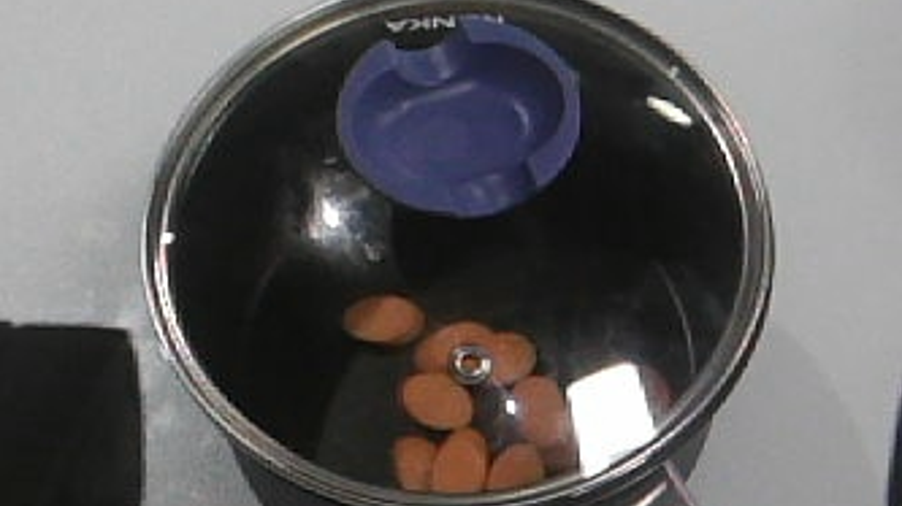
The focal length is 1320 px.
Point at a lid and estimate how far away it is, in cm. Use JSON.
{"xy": [524, 190], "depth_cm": 32.8}
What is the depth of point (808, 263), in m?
0.464
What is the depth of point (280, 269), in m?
0.381
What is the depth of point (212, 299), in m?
0.366
